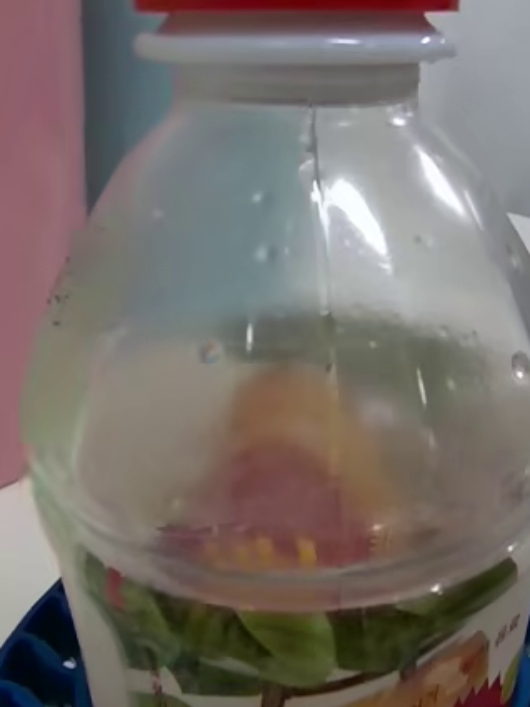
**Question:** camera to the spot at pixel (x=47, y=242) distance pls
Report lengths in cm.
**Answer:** roughly 27.1 cm

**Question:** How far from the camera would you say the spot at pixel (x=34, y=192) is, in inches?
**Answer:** roughly 10.1 in

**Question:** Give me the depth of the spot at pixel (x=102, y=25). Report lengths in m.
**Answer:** roughly 0.304 m

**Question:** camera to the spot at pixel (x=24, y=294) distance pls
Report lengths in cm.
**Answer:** roughly 26.7 cm

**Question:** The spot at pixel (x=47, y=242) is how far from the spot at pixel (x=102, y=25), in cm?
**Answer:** roughly 11.2 cm

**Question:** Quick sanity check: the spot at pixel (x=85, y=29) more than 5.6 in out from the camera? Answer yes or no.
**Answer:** yes

